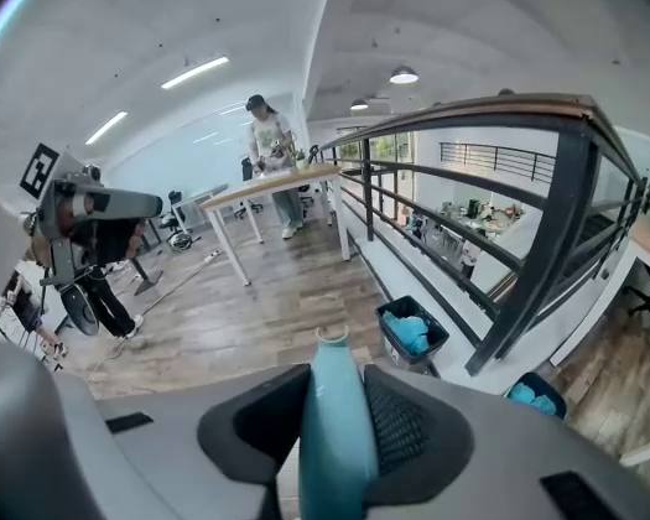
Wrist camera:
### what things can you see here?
there's a teal bottle-shaped object, a gripper, a table, a black railing, bins with blue liners, ceiling lights, some chairs and people.

### How far from the camera would you say the point at (455, 334) is in meters?
0.73

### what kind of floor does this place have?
wood-look planks

### Tell me the distance from the viewpoint to the person located at (270, 133). Report lengths in meters.
1.81

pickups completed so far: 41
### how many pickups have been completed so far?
41 pickups have been completed so far.

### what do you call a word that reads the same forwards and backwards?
it's called a palindrome.

### Depth to the point at (359, 107), please. Report lengths in meters.
4.92

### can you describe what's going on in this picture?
a gripper is holding a teal bottle-shaped object up close to the camera. behind it, someone in a dark cap stands at a light wooden table next to a black railing, and there's robotic-looking equipment on the left. past the railing you can see down to a lower level of the building.

### What's the depth to the point at (222, 375) in meters?
0.89

